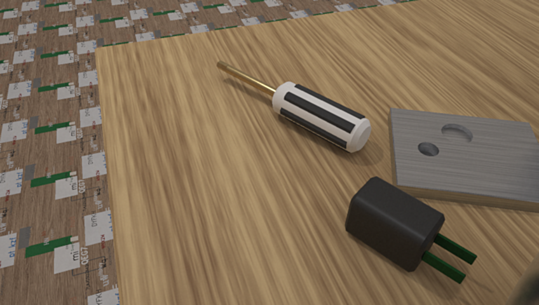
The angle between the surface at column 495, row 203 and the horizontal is 90 deg.
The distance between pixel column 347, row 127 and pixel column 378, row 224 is 7cm.
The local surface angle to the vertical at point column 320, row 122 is 23 deg.
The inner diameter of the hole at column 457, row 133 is 2cm.
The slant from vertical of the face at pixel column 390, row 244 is 0 deg.
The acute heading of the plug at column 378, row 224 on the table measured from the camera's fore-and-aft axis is 50 deg.
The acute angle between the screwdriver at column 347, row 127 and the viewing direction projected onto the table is 51 deg.
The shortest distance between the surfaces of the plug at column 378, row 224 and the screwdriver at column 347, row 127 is 4cm.
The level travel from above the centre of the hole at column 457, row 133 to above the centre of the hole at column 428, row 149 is 3cm.
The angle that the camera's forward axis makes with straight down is 46 deg.
